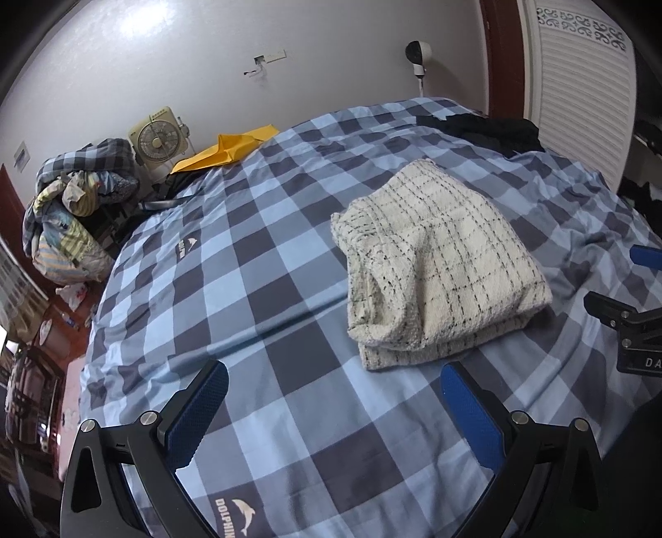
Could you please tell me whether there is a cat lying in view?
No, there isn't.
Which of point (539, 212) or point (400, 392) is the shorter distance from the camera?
Point (400, 392).
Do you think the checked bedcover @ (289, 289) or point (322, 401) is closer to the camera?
Point (322, 401).
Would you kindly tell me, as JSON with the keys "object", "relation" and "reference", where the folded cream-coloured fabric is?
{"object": "folded cream-coloured fabric", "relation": "on", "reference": "bed"}
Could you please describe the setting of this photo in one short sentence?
It is a bedroom with a large bed in the middle.
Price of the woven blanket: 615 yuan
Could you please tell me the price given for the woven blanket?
615 yuan
